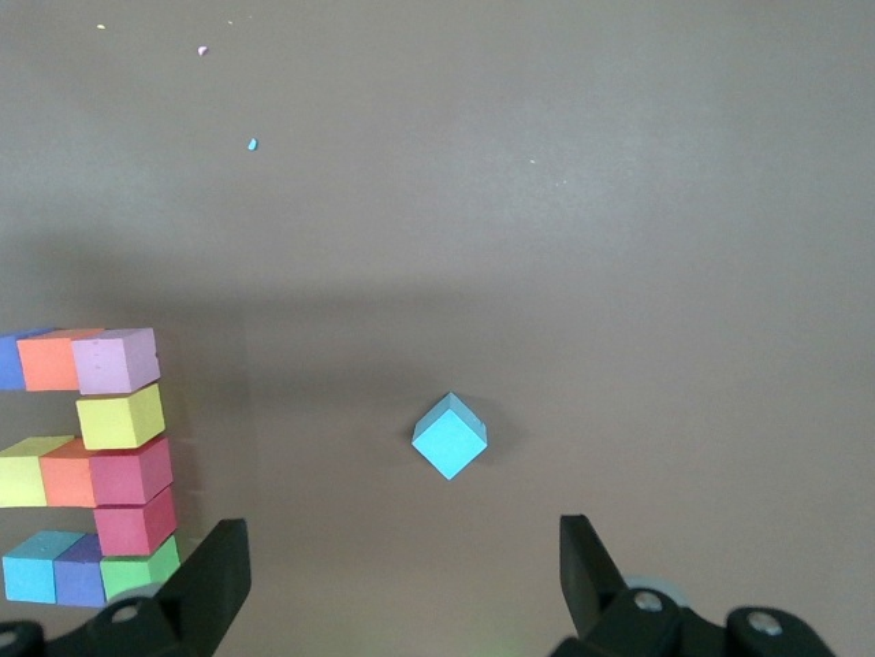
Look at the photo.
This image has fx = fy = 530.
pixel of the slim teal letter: not in view
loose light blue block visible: yes
